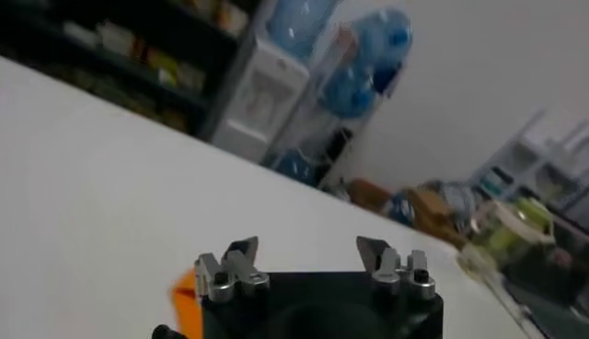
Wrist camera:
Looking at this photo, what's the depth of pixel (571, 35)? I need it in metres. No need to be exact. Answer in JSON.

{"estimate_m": 1.9}

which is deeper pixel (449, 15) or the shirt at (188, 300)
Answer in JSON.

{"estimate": "pixel (449, 15)"}

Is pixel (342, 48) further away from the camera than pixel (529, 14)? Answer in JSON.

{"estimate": false}

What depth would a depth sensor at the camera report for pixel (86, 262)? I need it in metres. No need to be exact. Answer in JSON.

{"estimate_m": 0.3}

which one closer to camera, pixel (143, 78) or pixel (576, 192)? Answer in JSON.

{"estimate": "pixel (143, 78)"}

